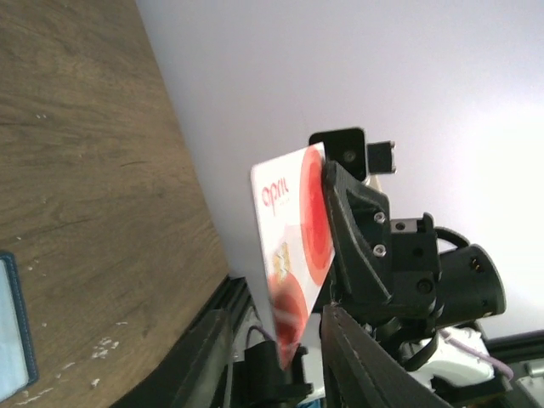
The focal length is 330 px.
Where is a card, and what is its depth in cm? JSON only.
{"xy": [297, 248], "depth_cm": 10.2}
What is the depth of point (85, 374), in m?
0.30
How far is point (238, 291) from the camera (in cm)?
70.6
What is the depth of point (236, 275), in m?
0.74
